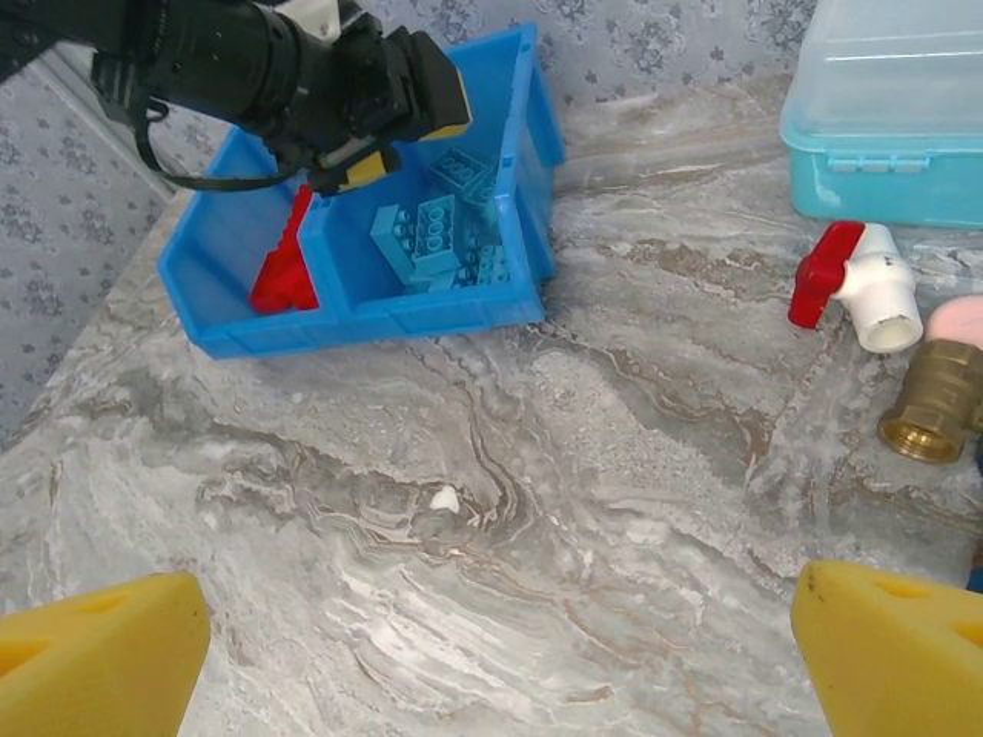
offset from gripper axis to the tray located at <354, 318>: 0.105 metres to the left, then 0.086 metres down
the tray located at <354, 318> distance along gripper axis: 0.355 metres
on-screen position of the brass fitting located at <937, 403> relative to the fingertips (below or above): above
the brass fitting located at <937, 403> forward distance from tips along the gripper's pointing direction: 0.190 metres
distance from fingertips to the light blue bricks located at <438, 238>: 0.398 metres
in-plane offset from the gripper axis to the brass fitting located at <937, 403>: 0.221 metres to the right, then 0.070 metres down
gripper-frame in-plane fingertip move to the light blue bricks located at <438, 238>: 0.042 metres to the left, then 0.035 metres down
